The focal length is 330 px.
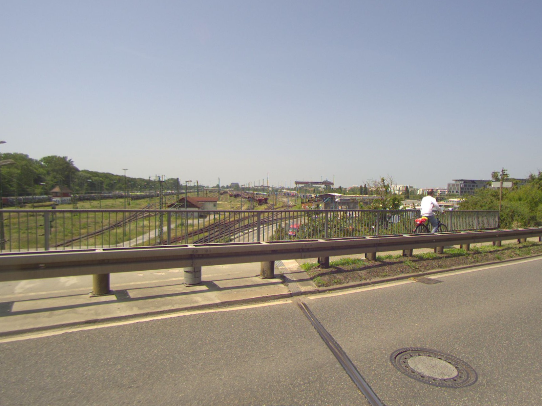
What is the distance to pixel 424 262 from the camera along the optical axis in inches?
300

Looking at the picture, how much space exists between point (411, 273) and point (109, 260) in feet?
19.0

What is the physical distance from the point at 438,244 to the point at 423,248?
3.49 feet

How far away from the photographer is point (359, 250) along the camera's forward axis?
6.88m

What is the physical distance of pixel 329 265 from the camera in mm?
6892

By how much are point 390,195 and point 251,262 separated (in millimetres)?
16005

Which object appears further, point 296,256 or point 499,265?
point 499,265

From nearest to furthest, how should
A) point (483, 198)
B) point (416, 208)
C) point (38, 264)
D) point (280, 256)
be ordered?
point (38, 264) → point (280, 256) → point (416, 208) → point (483, 198)

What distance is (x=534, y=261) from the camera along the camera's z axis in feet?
28.9

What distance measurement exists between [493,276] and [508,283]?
1.71 feet

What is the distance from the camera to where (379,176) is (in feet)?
68.0

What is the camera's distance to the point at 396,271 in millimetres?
6966

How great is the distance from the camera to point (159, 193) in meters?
52.1

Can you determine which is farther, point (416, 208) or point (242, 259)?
point (416, 208)

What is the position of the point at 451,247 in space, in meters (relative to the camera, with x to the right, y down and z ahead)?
(5.19, 1.22, 9.38)

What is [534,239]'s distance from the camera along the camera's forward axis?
475 inches

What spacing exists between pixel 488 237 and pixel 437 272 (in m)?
3.69

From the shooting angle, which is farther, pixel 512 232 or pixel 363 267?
pixel 512 232

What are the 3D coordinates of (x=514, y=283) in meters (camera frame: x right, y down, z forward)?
(4.73, 1.50, 6.27)

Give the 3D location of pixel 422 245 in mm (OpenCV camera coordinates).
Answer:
(3684, 981, 7955)

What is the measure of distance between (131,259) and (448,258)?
23.9ft

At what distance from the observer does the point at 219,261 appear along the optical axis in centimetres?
538

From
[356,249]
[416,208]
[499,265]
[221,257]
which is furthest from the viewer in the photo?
[416,208]
